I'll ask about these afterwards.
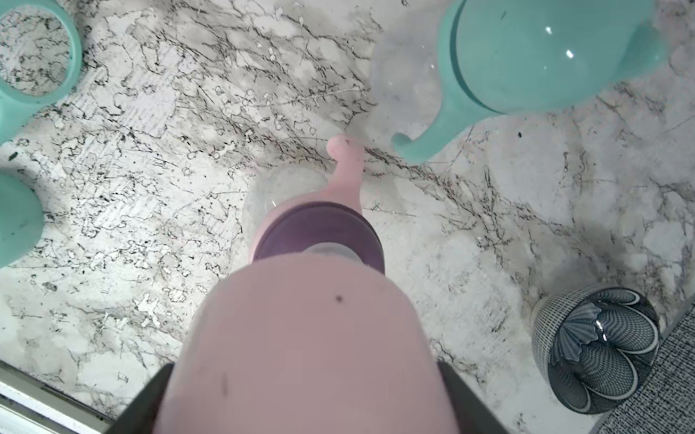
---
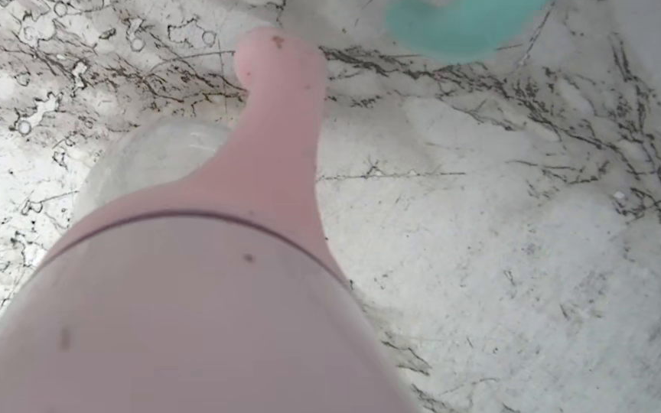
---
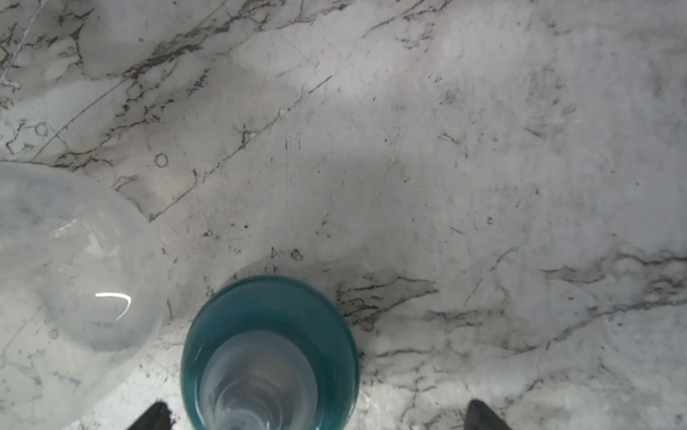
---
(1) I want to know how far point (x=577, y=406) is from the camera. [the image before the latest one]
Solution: around 29.3 cm
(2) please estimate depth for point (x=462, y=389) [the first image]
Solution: around 8.9 cm
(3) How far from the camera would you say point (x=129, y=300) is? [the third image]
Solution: around 13.7 cm
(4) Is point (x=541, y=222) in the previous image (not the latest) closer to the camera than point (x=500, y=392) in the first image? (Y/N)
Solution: Y
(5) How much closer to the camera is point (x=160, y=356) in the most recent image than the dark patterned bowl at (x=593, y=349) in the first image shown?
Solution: 26.0 cm
